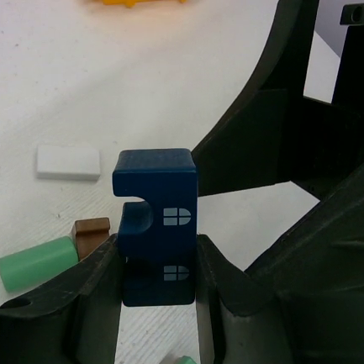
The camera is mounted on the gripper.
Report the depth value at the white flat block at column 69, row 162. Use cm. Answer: 31.5 cm.
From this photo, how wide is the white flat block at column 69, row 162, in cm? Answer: 3.3 cm.
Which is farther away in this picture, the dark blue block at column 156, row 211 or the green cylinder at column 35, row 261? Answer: The green cylinder.
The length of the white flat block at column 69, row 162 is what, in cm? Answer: 6.1 cm.
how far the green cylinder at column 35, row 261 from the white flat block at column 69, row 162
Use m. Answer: 0.103 m.
